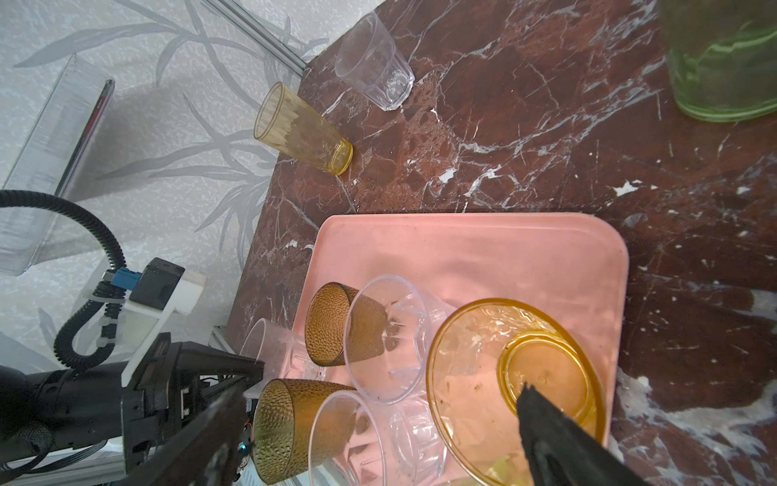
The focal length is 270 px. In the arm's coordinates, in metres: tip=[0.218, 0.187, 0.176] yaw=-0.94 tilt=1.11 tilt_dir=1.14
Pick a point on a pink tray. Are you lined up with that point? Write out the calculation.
Pink tray: at (551, 260)
Spot straight below the gripper: (533, 387)
Offset right in the image ≈ 0.035 m
Offset up in the image ≈ 0.085 m
Image right, in the arm's axes = (cos(yaw), sin(yaw)) = (cos(-0.94), sin(-0.94)) = (0.590, -0.808)
Image up, in the arm's axes = (-sin(yaw), cos(yaw)) = (0.808, 0.590)
Move = offset right × image right + offset up × image up = 0.035 × (0.590, -0.808) + 0.085 × (0.808, 0.590) = (0.089, 0.022) m
New position = tip + move = (0.218, 0.187) + (0.089, 0.022) = (0.307, 0.209) m
Length of the move = √(0.089² + 0.022²) = 0.092 m
Lined up (within 0.02 m)? 0.092 ≥ 0.02, so no
